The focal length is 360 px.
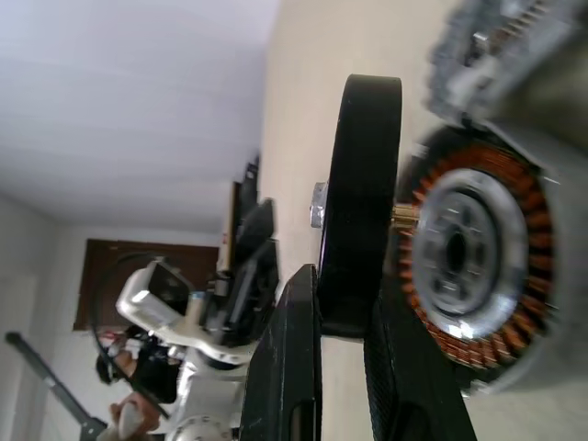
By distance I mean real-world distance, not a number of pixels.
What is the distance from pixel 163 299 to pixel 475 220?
8.23 inches

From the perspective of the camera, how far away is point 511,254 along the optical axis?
0.111 meters

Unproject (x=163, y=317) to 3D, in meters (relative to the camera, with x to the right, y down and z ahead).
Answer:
(-0.087, 0.068, 0.252)

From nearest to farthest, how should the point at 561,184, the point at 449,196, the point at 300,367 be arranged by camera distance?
1. the point at 300,367
2. the point at 561,184
3. the point at 449,196

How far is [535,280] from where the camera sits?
10.4cm

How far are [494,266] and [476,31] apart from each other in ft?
0.273

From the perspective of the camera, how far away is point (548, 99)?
0.122 m

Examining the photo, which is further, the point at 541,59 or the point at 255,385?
the point at 541,59

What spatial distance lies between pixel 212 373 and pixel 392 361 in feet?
0.841

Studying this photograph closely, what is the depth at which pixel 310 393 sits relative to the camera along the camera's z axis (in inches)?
2.38

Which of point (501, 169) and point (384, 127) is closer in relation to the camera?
point (384, 127)

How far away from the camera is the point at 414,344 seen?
0.224 ft

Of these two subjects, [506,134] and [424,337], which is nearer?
[424,337]

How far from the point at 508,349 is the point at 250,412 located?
8.9 cm

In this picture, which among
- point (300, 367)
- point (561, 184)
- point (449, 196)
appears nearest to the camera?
point (300, 367)

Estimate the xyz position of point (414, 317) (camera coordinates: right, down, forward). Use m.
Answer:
(0.026, 0.020, 0.075)

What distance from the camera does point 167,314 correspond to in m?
0.253

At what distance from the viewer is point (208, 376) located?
288 millimetres

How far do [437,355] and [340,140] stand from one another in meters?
0.047

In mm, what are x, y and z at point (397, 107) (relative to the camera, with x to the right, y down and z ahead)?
(24, -25, 81)

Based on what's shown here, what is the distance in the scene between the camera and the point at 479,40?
0.414 feet

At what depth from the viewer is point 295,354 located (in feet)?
0.217

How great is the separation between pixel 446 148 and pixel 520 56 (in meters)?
0.042
